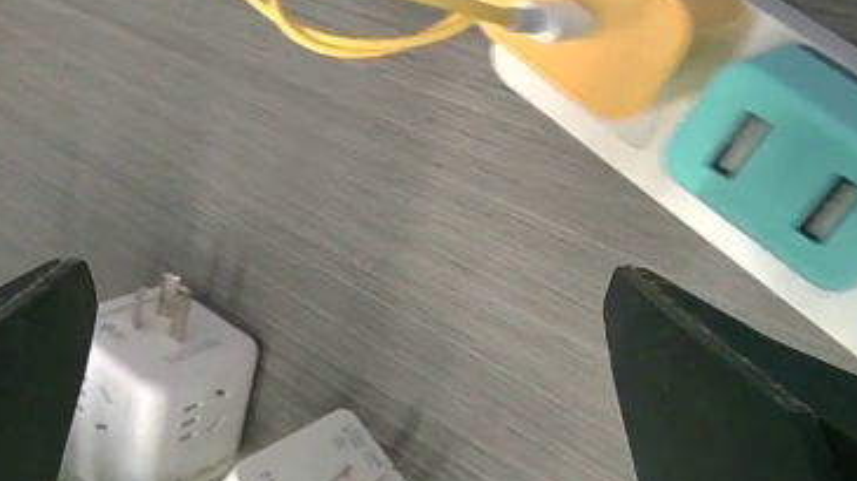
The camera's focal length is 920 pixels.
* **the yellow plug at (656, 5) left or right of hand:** Right.
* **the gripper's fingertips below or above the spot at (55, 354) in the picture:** Above.
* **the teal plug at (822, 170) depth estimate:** 15.1 centimetres.
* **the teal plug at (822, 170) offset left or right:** 7.9 centimetres to the right.
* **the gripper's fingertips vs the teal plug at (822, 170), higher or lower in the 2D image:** Lower.
